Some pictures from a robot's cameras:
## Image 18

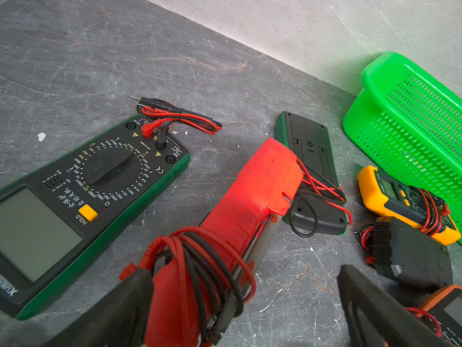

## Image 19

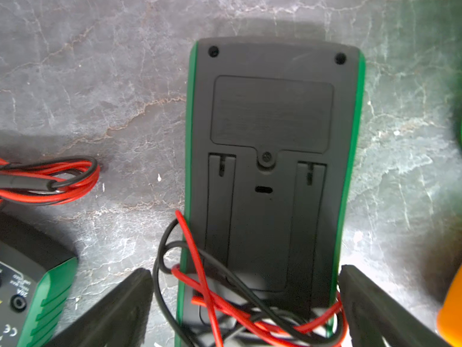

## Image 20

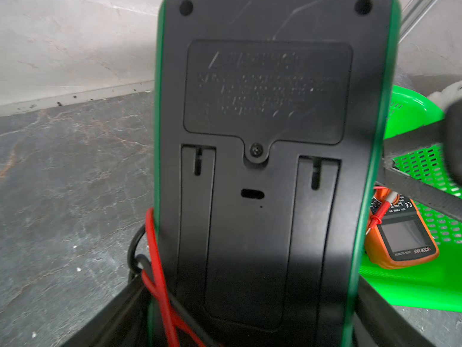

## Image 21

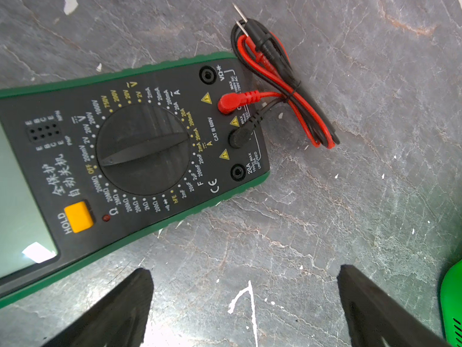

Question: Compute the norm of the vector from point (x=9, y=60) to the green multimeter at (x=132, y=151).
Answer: 8.4 centimeters

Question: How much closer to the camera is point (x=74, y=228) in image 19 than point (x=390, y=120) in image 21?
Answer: 3.8 centimeters

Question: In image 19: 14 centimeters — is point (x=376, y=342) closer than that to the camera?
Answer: yes

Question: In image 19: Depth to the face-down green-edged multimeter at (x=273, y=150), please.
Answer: 9.2 centimeters

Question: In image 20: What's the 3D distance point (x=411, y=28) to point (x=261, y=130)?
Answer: 65.1 centimeters

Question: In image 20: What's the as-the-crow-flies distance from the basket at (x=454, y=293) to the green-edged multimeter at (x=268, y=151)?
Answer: 26.4 centimeters

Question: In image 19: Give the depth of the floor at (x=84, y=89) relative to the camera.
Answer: 13.7 centimeters

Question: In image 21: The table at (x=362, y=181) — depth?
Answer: 17.9 centimeters

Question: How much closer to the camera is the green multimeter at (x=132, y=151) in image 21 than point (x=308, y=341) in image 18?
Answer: 9.0 centimeters

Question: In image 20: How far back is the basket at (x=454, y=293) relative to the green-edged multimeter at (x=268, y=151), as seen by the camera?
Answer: 11.3 centimeters

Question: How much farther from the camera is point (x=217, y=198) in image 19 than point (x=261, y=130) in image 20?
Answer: 2.8 centimeters

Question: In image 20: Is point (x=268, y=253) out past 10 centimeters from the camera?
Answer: no

